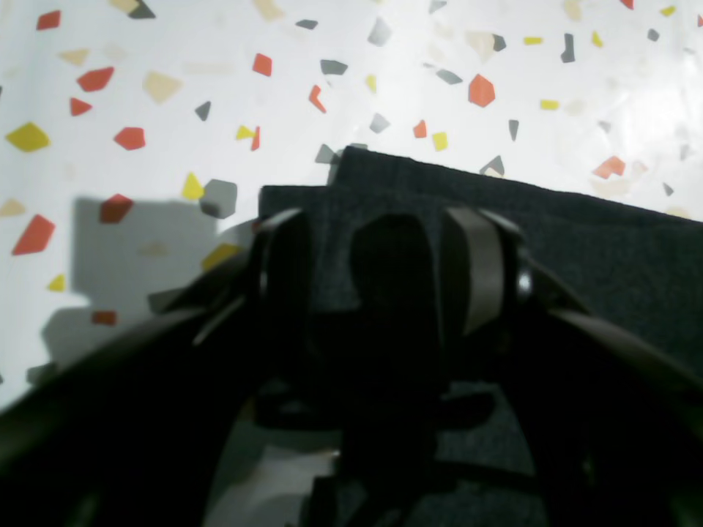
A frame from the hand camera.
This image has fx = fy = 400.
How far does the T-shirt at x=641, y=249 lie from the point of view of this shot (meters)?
It's about 0.141 meters away.
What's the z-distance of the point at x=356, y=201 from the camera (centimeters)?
13.4 centimeters.
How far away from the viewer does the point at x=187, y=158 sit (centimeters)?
Approximately 14.4 centimeters.
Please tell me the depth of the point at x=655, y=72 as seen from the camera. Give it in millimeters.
Approximately 175 millimeters.
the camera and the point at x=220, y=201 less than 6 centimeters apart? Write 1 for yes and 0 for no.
0
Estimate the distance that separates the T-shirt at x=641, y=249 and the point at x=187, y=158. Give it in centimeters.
Around 16.9 centimeters.
